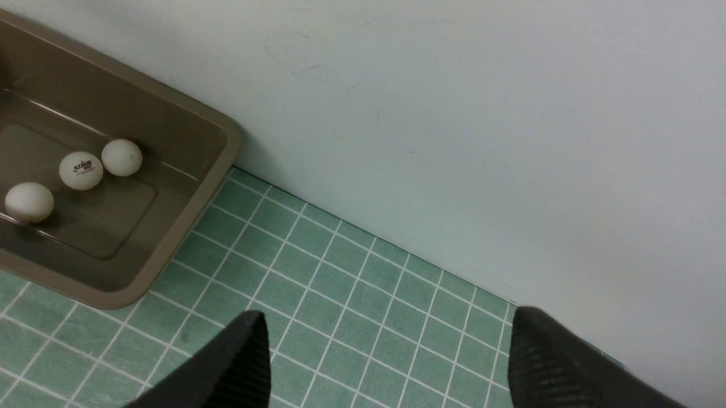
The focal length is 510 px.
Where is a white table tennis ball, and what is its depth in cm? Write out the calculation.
Position in the image: (79, 169)
Edges: (81, 151), (81, 190)
Apparent size = 190 - 151 = 39 px
Physical size ≈ 3.9 cm
Depth = focal length × physical size / apparent size = 510 × 3.9 / 39 = 51.0 cm
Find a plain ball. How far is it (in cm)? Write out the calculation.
Position in the image: (29, 199)
Edges: (29, 182), (29, 222)
Apparent size = 222 - 182 = 40 px
Physical size ≈ 3.8 cm
Depth = focal length × physical size / apparent size = 510 × 3.8 / 40 = 48.5 cm
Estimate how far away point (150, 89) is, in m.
0.531
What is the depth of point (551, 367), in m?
0.095
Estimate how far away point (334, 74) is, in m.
0.455
